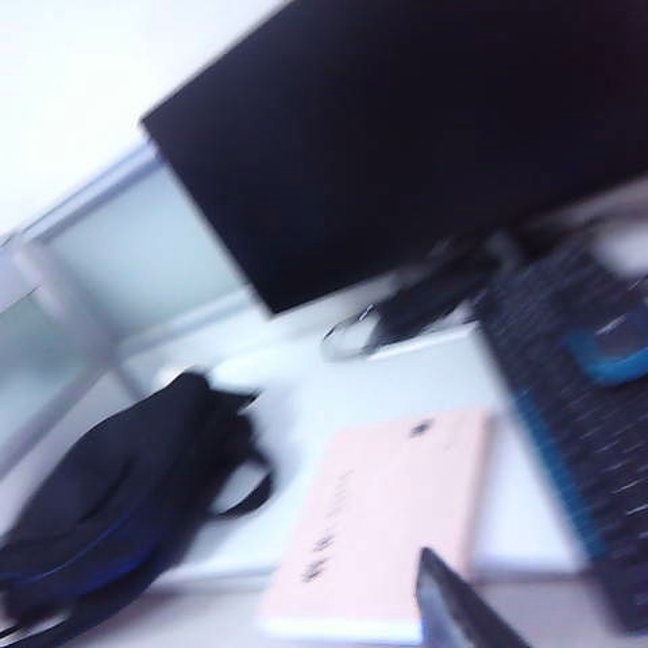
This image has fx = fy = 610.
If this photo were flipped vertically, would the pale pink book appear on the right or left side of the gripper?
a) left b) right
b
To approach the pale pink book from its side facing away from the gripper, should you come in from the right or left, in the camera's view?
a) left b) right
b
